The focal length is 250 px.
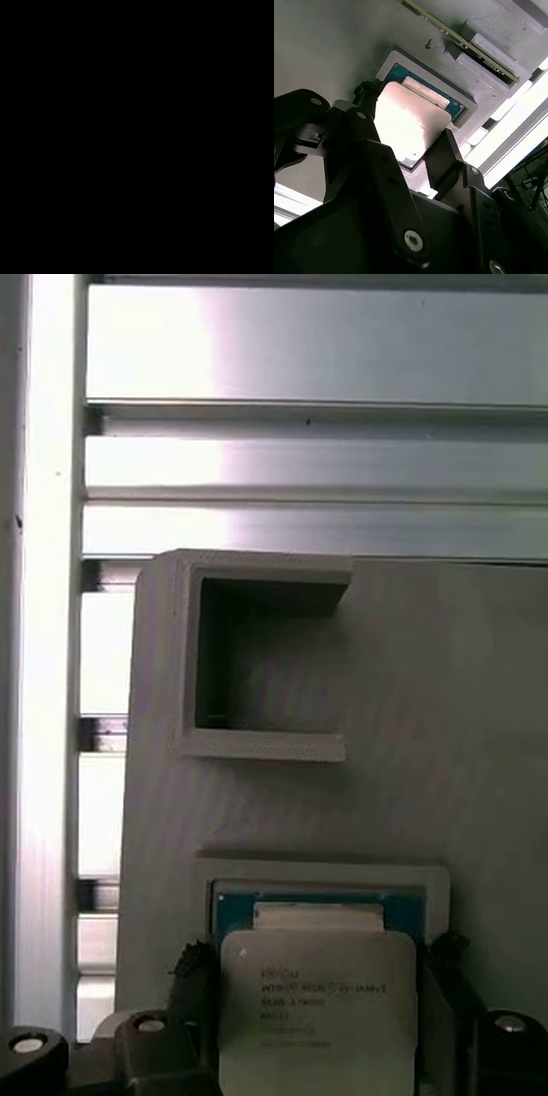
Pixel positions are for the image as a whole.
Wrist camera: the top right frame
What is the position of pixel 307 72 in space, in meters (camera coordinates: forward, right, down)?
(0.140, -0.060, -0.038)

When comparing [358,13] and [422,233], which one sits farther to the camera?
[358,13]

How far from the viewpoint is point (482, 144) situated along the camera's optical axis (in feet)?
0.595

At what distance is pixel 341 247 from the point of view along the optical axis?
6.1 cm

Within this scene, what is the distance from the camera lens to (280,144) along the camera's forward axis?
3.38 inches

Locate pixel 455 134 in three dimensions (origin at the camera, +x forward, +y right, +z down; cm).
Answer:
(16.7, 2.9, -0.2)

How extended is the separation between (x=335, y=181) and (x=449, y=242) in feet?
0.163

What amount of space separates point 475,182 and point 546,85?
8.7cm

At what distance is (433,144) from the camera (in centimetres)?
15.4

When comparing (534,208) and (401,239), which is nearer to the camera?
(401,239)

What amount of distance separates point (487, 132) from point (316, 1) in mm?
132

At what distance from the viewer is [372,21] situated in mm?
128

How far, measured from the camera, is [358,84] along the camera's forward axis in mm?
146

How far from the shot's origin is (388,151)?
9.5cm

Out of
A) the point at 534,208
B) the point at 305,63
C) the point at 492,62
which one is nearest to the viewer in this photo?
the point at 492,62

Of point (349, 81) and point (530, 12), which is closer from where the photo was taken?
point (530, 12)

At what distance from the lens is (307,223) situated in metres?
0.062

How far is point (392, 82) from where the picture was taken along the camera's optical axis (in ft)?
0.428

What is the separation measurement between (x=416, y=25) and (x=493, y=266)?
0.370 ft

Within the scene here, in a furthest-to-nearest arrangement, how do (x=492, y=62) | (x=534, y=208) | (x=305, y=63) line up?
1. (x=534, y=208)
2. (x=305, y=63)
3. (x=492, y=62)

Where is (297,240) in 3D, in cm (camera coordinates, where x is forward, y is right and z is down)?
(5.6, -2.6, 2.4)

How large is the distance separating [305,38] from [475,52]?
0.291ft

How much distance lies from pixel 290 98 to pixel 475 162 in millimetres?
138
